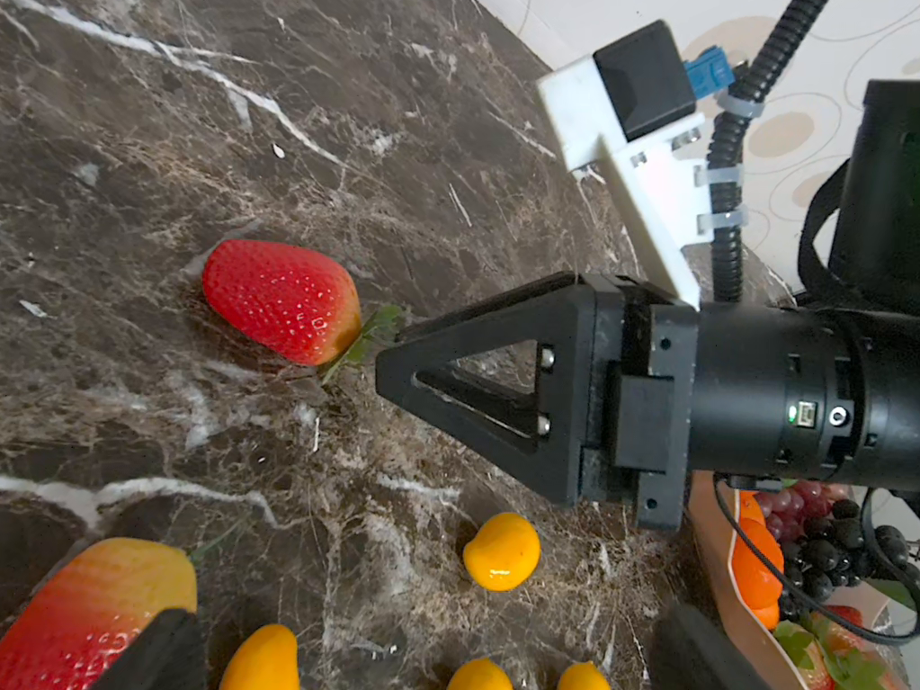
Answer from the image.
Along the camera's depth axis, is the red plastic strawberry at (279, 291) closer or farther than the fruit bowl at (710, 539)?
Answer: Closer.
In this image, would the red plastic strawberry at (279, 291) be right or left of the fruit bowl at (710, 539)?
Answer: Left.
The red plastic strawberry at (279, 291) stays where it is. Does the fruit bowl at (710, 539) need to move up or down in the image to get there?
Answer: Up.
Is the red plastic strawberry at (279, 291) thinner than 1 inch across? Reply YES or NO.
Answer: NO.
